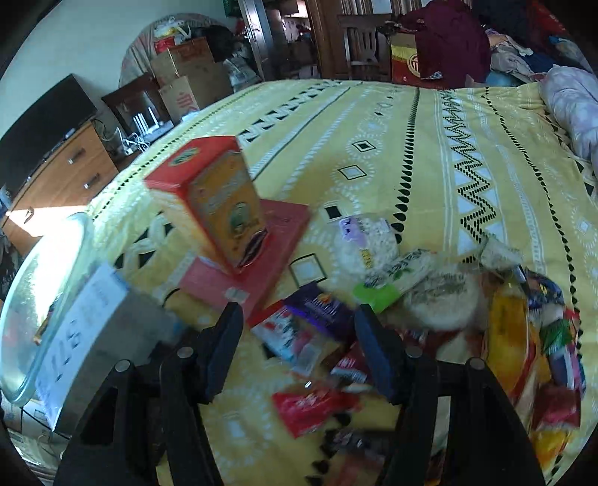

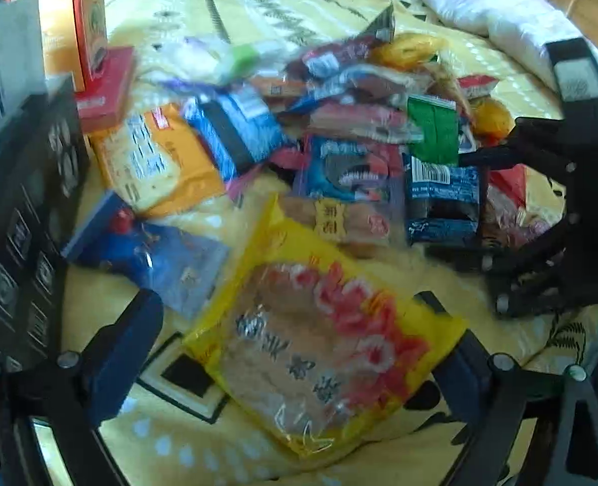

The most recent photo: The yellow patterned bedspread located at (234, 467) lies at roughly 9.9 centimeters from the camera.
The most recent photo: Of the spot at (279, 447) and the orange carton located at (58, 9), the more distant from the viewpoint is the orange carton located at (58, 9).
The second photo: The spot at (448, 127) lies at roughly 21.2 centimeters from the camera.
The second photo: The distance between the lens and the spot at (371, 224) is 19.0 centimeters.
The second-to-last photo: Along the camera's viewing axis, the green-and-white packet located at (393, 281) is 19.9 centimeters out.
